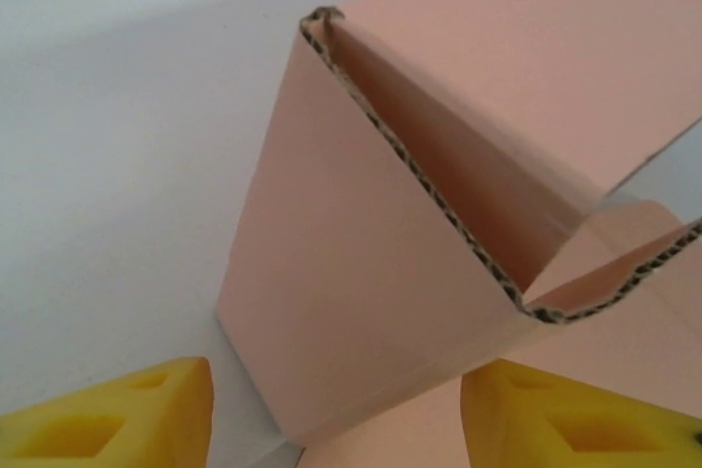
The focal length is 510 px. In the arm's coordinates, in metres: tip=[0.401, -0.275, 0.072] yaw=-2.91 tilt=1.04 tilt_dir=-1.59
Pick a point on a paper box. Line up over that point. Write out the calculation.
Paper box: at (459, 118)
Where the gripper would land: (328, 383)
Offset right in the image ≈ -0.003 m
Offset up in the image ≈ 0.021 m
Image right, in the arm's axes = (cos(yaw), sin(yaw)) = (cos(-2.91), sin(-2.91)) = (-0.973, -0.230)
Image up, in the arm's axes = (-sin(yaw), cos(yaw)) = (0.230, -0.973)
Move = offset right · image right + offset up · image up = -0.003 · (-0.973, -0.230) + 0.021 · (0.230, -0.973) = (0.008, -0.020) m
Goal = tip + move = (0.401, -0.275) + (0.008, -0.020) = (0.409, -0.295) m
Distance to move = √(0.008² + (-0.020)²) = 0.022 m
Already lined up (within 0.02 m)? 0.022 ≥ 0.02, so no
